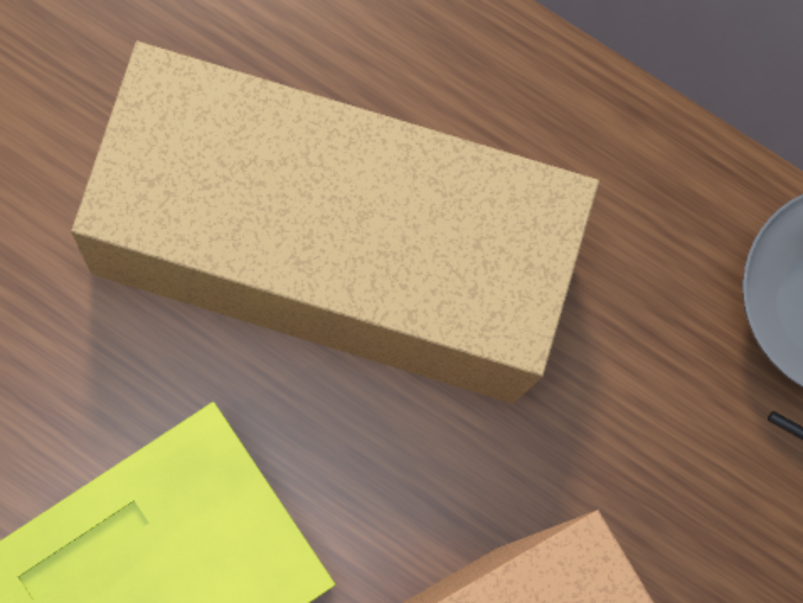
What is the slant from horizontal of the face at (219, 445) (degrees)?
about 0 deg
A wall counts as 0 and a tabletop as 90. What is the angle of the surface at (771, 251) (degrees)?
about 44 deg
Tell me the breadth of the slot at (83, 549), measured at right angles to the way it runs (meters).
about 0.014 m
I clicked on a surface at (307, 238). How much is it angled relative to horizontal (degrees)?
about 0 deg
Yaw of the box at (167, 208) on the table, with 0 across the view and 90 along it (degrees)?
about 16 deg
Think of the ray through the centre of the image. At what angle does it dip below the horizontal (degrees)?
about 77 deg
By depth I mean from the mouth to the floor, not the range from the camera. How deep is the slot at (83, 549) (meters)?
about 0.005 m
